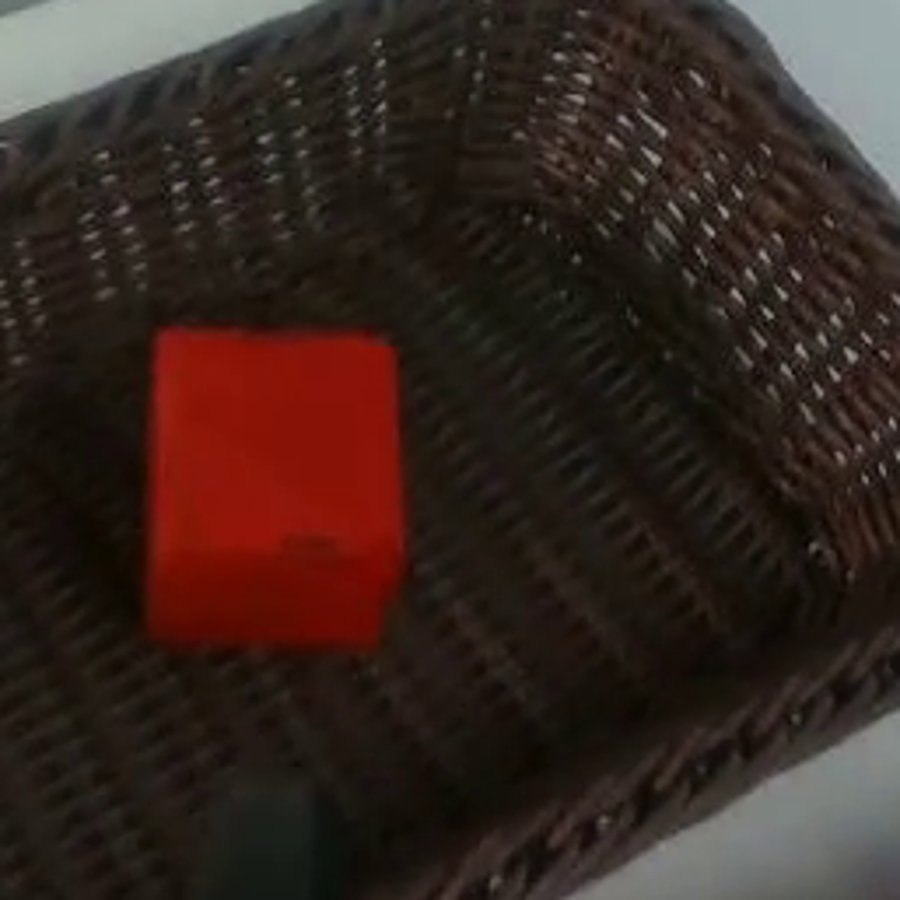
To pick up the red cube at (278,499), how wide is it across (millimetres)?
Looks like 48 mm.
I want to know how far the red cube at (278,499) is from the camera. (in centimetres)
Roughly 41.5 cm.
